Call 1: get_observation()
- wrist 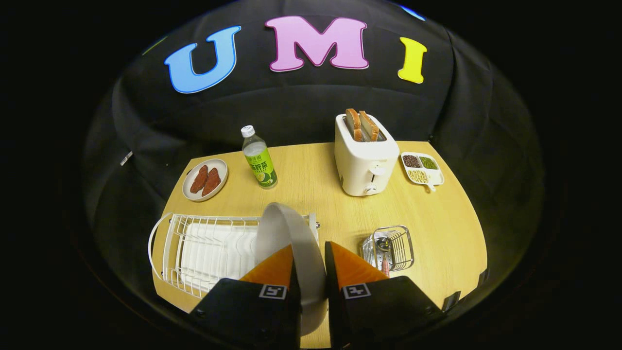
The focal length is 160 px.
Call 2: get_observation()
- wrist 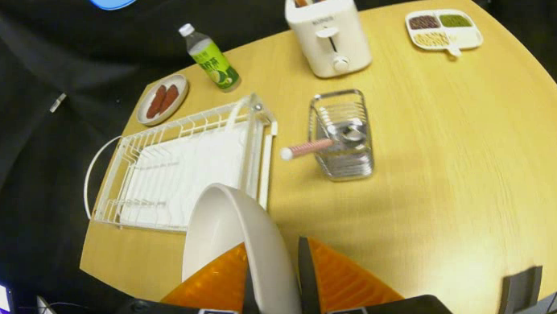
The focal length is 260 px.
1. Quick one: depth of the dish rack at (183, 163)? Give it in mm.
Around 517 millimetres.
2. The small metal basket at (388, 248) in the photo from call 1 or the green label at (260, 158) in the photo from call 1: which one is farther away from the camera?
It would be the green label.
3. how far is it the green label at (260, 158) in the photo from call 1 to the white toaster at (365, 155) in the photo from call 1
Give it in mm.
It comes to 228 millimetres.
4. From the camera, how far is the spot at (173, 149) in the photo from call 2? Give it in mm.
About 560 millimetres from the camera.
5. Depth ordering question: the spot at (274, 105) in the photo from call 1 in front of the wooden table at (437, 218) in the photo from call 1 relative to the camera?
no
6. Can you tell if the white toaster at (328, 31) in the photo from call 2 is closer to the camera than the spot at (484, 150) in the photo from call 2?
no
